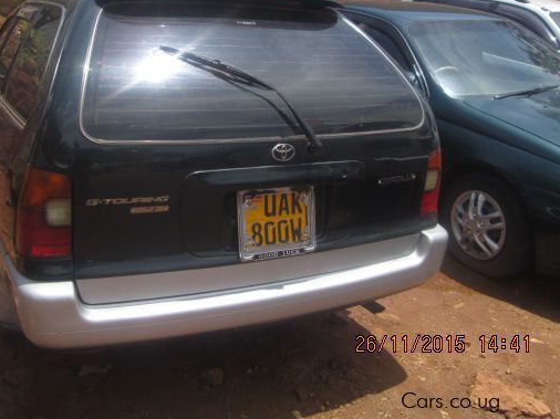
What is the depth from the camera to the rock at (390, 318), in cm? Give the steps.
Opposite edges: (376, 314), (400, 321)
True size across the line of sight ~ 13.8 cm
Size in the image = sqrt((400 - 376)**2 + (321 - 314)**2) = 25 px
Focal length ~ 630 px
Depth = focal length * true size / size in the image = 630 * 13.8 / 25 = 347.8 cm
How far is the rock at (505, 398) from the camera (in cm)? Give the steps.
Opposite edges: (470, 387), (550, 409)
True size across the line of sight ~ 38.2 cm
Size in the image = sqrt((550 - 470)**2 + (409 - 387)**2) = 83 px
Depth = focal length * true size / size in the image = 630 * 38.2 / 83 = 290.0 cm
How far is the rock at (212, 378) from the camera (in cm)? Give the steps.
Opposite edges: (201, 377), (223, 377)
True size across the line of sight ~ 10.4 cm
Size in the image = 223 - 201 = 22 px
Depth = focal length * true size / size in the image = 630 * 10.4 / 22 = 297.8 cm
